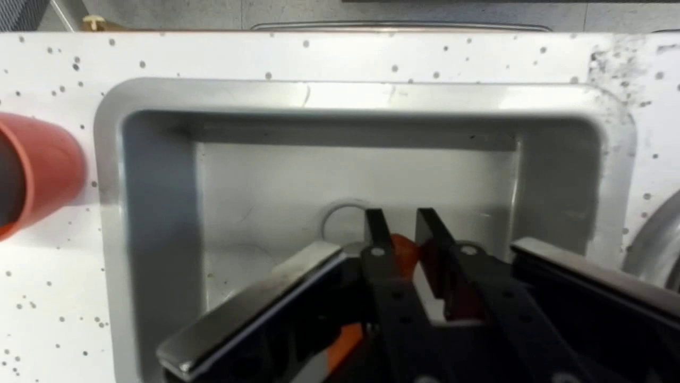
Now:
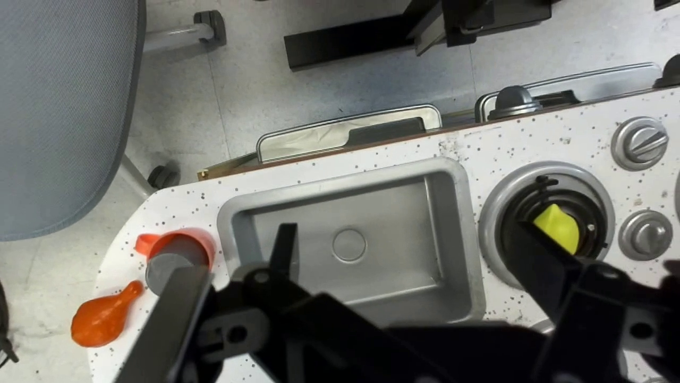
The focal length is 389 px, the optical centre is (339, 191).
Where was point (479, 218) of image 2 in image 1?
[632, 243]
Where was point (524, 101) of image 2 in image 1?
out of view
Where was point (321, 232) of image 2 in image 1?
[302, 201]
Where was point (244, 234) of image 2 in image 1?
[165, 167]
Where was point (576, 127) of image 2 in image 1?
out of view
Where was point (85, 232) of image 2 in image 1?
hidden
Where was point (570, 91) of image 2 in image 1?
out of view
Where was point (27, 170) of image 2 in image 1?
out of view
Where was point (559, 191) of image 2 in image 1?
out of view
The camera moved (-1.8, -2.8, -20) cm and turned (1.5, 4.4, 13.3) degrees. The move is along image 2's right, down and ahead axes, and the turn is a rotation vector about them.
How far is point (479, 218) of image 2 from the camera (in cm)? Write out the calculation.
Match in image 1: (632, 243)
Lens distortion: small
Without the rotation = (632, 243) rotated by (-1.5, -4.4, -13.3) degrees = (593, 188)
Shift in x = 593 - 479 = 114 px
Pixels from centre = 593 - 339 = 254 px
Depth = (focal length * move right - pixels from centre * move ahead) / shift = (389 * (-1.8) - 254 * (-20)) / 114 = (-700.2 - (-5080)) / 114 = 4379.8 / 114 = 38.4 cm
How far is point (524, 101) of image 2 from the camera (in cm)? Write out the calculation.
Match in image 1: out of view, so can't triangulate
Estimated depth ~ 40.2 cm
